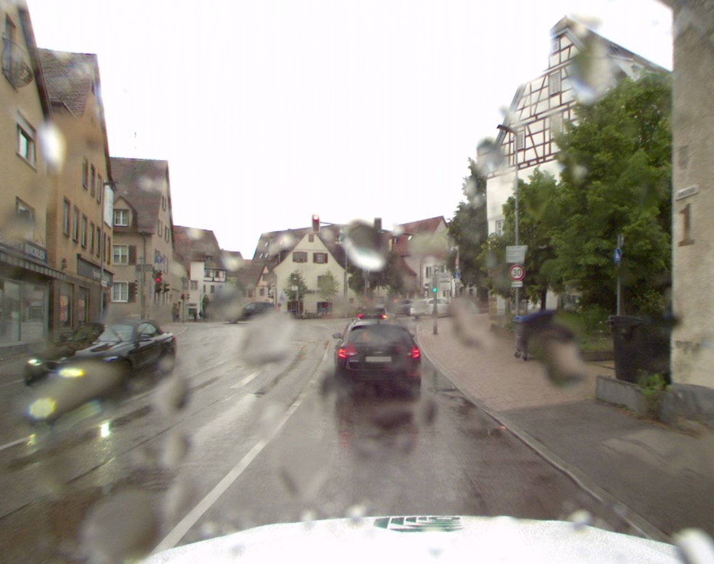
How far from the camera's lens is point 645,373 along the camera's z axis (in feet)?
23.2

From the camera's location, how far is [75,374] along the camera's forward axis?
434 inches

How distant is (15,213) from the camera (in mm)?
18714

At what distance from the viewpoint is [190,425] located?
303 inches

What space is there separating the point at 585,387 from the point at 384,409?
3.84 m

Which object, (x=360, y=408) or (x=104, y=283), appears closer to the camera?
(x=360, y=408)

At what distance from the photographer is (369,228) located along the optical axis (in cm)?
2861

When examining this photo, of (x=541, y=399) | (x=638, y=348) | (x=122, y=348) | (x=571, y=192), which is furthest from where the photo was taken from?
(x=571, y=192)

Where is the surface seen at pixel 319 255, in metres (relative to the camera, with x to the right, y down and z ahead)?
(-4.51, -3.28, 72.08)

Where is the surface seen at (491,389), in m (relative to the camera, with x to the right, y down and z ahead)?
(2.78, 2.17, 10.44)

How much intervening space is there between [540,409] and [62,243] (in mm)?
22266

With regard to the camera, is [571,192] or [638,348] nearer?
[638,348]

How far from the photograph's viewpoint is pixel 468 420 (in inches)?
302

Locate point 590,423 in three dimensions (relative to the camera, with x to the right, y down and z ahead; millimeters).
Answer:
(3184, 1892, 6799)

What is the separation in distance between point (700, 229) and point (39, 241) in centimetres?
2170

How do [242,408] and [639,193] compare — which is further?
[639,193]

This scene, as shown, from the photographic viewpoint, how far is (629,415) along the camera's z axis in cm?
708

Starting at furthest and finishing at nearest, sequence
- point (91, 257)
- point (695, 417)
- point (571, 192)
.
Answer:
point (91, 257) → point (571, 192) → point (695, 417)

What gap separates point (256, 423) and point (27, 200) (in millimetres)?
16028

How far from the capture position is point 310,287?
67.5 m

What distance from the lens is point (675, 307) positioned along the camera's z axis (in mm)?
6370

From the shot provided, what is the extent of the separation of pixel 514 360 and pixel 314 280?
53.1m

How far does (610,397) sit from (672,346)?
2017 millimetres
